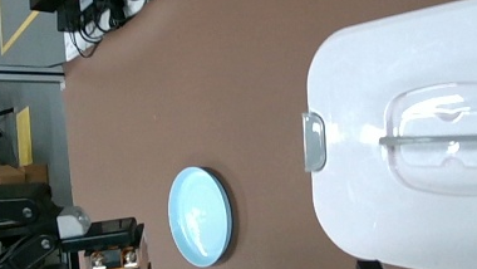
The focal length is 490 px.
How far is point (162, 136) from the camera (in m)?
1.039
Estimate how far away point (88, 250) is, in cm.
28.3
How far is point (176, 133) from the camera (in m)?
1.004
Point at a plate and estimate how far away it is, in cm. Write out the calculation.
Pixel: (201, 220)
Opposite edges: (200, 169), (200, 267)
Size in pixels = 267 - 169 = 98 px
True size ≈ 18.5 cm
Depth = focal length * true size / size in pixels = 490 * 18.5 / 98 = 92.5 cm
